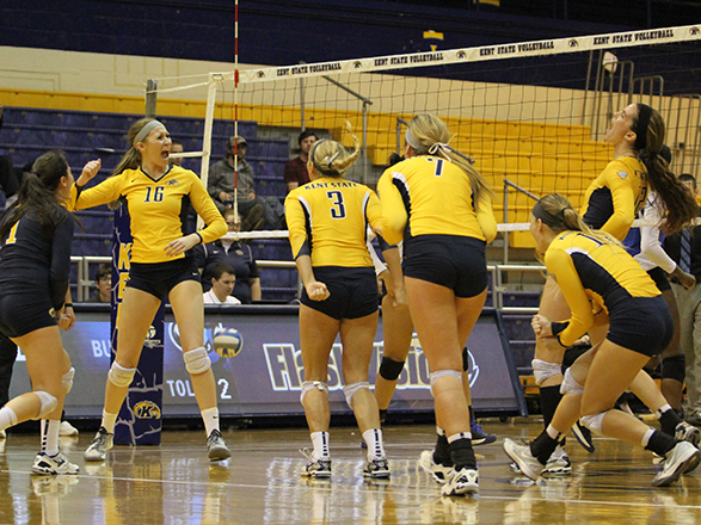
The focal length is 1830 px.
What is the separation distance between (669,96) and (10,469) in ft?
78.8

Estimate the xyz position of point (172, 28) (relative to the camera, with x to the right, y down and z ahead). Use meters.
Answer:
(-2.91, -3.84, 29.86)

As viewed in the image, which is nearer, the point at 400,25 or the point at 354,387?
the point at 354,387

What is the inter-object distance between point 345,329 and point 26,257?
169 centimetres

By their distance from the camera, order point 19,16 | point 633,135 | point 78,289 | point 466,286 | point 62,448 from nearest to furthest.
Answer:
point 466,286 < point 633,135 < point 62,448 < point 78,289 < point 19,16

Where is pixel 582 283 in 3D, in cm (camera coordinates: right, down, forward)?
(109, 10, 862)

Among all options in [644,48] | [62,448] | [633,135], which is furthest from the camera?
[644,48]

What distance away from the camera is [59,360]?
9281mm

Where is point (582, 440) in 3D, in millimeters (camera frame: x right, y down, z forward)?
(1407, 1085, 11110)

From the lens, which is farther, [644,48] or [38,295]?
[644,48]

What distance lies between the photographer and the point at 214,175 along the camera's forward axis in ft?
72.4

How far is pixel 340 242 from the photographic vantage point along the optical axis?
9.26 metres

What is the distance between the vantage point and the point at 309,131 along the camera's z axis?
74.7 ft

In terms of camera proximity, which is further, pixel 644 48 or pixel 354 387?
pixel 644 48

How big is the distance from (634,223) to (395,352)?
245cm

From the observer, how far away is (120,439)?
12975mm

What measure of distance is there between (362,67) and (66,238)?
608cm

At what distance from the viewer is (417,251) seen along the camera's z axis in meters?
8.32

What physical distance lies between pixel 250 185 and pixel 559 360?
12.7 m

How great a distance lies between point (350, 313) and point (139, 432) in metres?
4.14

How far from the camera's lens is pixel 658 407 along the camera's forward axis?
988cm

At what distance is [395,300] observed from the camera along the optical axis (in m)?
9.43

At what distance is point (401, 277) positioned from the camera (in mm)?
9549
